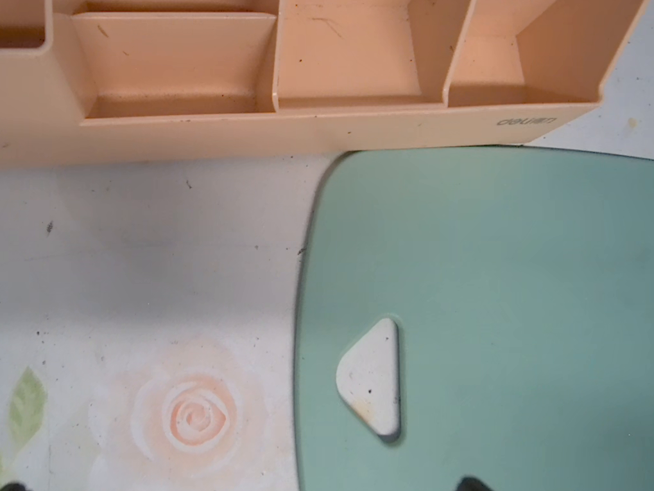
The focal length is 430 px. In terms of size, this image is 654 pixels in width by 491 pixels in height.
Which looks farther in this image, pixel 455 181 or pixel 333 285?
pixel 455 181

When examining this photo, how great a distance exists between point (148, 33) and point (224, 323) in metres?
0.13

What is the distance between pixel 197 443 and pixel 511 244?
0.647 ft

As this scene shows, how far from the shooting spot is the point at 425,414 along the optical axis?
238 millimetres

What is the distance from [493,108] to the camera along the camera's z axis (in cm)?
21.4

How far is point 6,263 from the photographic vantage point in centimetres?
17.9

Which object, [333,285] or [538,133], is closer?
[333,285]

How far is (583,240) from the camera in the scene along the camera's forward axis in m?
0.28

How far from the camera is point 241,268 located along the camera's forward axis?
0.710 ft

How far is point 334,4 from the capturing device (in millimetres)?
215

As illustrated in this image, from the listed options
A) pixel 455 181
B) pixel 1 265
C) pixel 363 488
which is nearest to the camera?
pixel 1 265

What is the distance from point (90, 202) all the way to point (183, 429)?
4.41 inches

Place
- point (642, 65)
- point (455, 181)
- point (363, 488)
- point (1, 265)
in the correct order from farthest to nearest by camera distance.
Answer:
1. point (642, 65)
2. point (455, 181)
3. point (363, 488)
4. point (1, 265)

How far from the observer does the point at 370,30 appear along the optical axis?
0.724ft

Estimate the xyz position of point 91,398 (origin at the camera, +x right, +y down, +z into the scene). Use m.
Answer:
(-0.110, 0.067, 0.186)

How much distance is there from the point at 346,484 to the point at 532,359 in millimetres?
120

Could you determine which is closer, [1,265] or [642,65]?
[1,265]

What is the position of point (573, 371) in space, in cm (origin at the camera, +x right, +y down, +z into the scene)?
(13.0, 6.4, 26.8)

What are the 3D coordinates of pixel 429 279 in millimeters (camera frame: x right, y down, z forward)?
(52, 17, 249)

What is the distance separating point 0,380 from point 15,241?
0.06 metres

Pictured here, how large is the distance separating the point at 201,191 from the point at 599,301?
23.2 cm

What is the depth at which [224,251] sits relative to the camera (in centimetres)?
21.4

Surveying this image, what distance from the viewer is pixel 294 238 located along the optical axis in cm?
22.7
